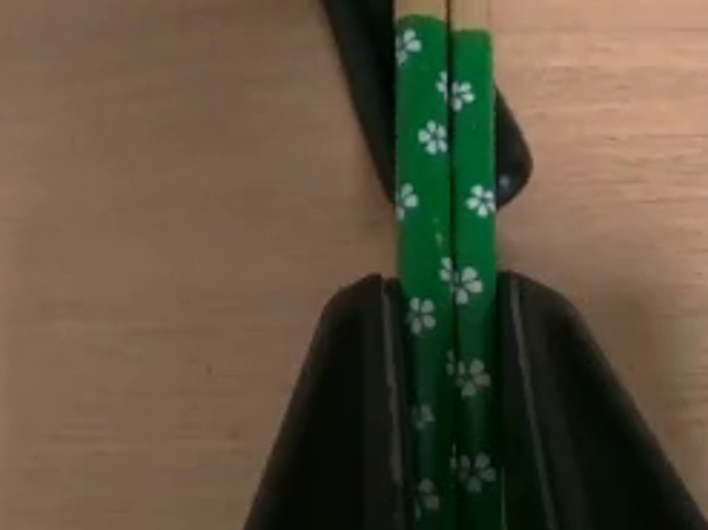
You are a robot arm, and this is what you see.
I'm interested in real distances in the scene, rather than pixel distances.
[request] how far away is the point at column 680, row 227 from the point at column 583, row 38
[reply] 0.037 meters
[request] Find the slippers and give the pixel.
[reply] not in the image
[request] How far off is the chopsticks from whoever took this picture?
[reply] 0.127 meters
